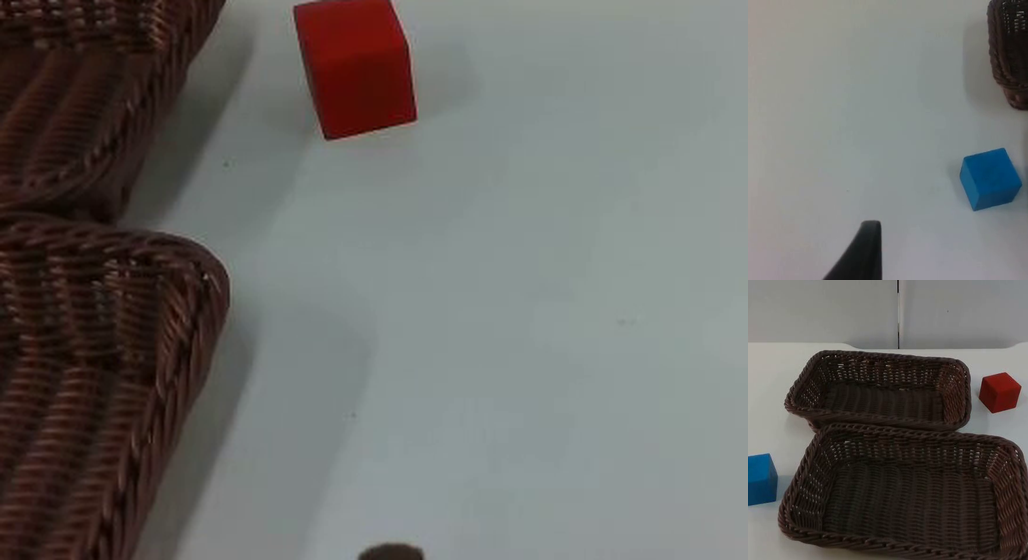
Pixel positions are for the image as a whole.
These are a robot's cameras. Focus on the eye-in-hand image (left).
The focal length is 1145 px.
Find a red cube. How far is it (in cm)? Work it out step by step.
Location: (352, 61)
Opposite edges: (305, 74), (409, 51)
Size in pixels = √((409 − 305)² + (74 − 51)²) = 107 px
Real size ≈ 5.1 cm
Depth = focal length × real size ÷ size in pixels = 1145 × 5.1 ÷ 107 = 54.6 cm
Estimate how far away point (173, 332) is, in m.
0.429
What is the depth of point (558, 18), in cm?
63.8
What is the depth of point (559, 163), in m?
0.562
